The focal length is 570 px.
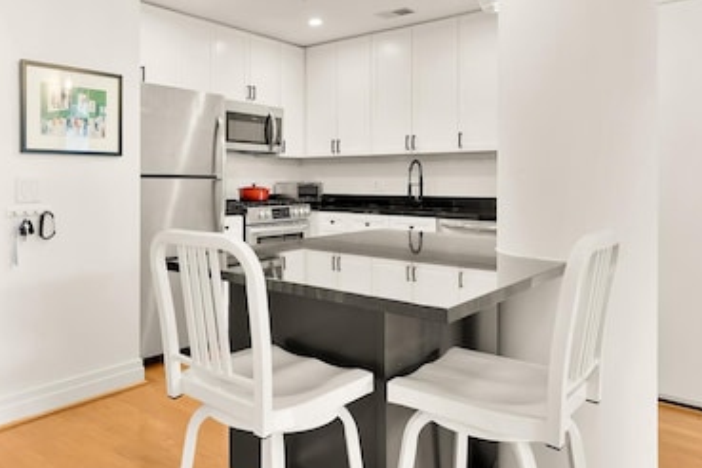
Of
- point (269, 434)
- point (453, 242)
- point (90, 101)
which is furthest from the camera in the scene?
point (90, 101)

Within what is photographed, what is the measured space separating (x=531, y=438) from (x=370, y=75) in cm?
425

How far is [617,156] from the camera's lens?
71.0 inches

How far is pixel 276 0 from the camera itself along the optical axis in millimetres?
4082

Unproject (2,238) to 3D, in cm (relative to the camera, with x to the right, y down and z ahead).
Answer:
(-168, 3, 255)

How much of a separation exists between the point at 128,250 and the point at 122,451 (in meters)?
1.15

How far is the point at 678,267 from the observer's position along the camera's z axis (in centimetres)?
313

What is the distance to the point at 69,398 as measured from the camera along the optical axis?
2865 millimetres

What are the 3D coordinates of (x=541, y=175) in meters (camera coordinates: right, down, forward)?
(0.58, -0.19, 1.87)

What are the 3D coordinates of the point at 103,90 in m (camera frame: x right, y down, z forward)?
(-1.36, -0.79, 2.93)

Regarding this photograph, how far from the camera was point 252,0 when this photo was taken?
407cm

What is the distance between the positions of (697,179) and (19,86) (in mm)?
3329

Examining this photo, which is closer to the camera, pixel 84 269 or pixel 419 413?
pixel 419 413

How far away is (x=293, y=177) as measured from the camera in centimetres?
584

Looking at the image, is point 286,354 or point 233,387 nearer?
point 233,387

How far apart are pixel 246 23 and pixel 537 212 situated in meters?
3.55

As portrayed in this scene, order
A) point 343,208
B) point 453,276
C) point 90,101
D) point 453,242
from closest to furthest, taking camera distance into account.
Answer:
point 453,276 → point 453,242 → point 90,101 → point 343,208

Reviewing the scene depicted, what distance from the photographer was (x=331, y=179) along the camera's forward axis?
587 centimetres

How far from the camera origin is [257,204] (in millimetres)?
4606

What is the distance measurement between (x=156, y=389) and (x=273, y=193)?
8.94 ft

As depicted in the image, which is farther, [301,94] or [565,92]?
[301,94]

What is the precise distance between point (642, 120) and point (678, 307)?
166 cm

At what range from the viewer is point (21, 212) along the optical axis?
2.62 m
